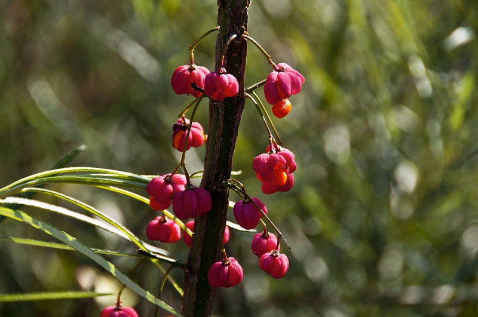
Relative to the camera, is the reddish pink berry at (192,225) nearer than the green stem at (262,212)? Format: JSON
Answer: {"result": false}
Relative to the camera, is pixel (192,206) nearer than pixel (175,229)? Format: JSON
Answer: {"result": true}
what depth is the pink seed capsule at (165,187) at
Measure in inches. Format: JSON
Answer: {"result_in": 10.6}
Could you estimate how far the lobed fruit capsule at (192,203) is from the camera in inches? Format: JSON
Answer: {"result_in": 10.2}
